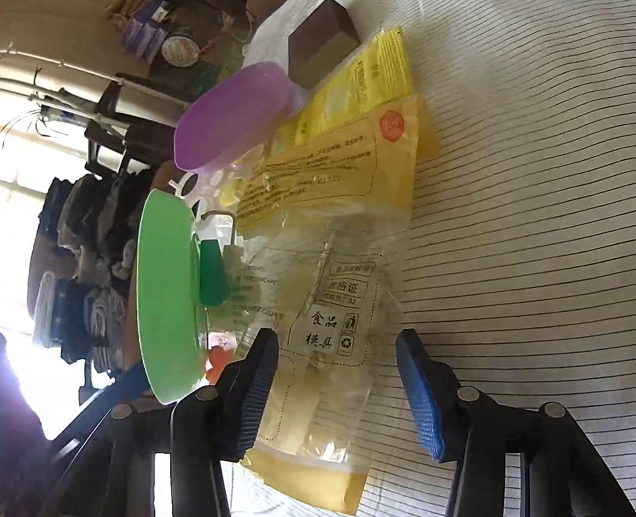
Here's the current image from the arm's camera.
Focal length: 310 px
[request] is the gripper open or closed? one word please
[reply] open
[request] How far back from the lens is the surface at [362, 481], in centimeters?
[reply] approx. 11.4 centimeters
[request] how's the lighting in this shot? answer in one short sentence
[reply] the left side is blown out by bright light from behind, while the striped cloth is lit fine.
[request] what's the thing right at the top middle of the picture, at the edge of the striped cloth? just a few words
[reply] a small dark brown box-shaped object
